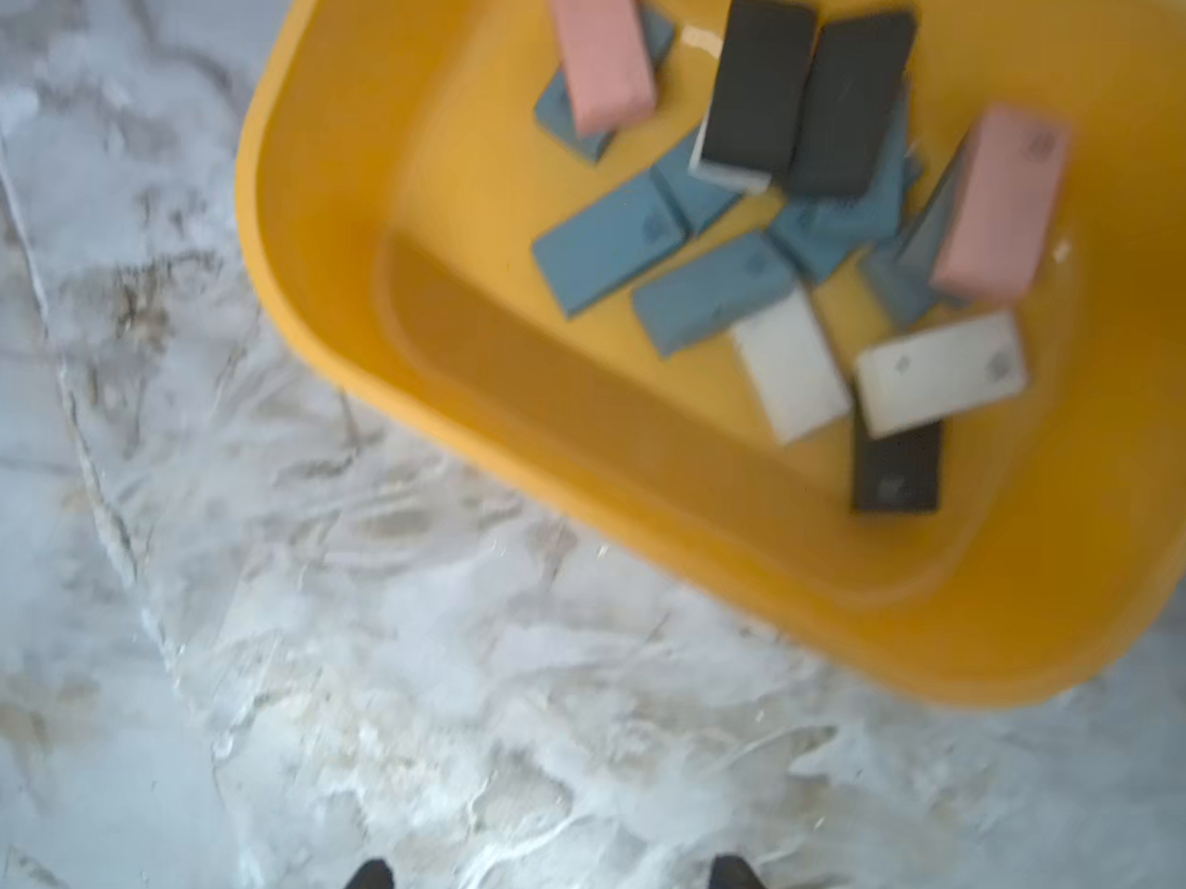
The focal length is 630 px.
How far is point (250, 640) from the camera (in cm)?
22.5
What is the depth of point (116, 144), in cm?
22.1
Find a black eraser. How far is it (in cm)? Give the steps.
Pixel: (848, 96)
Edge pixels: (804, 88), (892, 110)
Span in pixels = sqrt((892 - 804)^2 + (110 - 88)^2) = 91 px
Real span ≈ 2.4 cm
Distance from the camera = focal length * real span / span in pixels = 630 * 2.4 / 91 = 16.6 cm
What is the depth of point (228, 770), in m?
0.227
